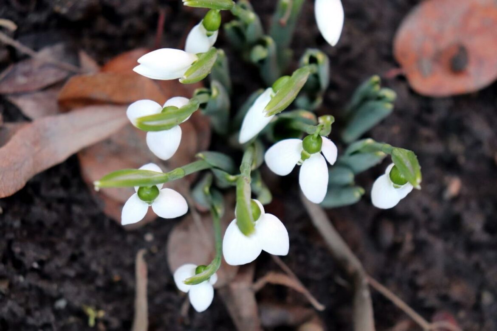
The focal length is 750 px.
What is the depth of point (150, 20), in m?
0.379
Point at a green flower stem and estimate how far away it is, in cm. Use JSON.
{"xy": [148, 175], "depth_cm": 25.4}
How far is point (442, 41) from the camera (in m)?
0.399
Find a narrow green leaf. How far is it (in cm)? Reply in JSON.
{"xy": [288, 91], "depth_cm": 26.0}
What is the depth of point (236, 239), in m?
0.254
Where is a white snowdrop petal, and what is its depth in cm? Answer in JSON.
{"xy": [256, 117], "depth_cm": 27.4}
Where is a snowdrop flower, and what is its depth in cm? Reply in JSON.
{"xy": [307, 161], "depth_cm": 26.6}
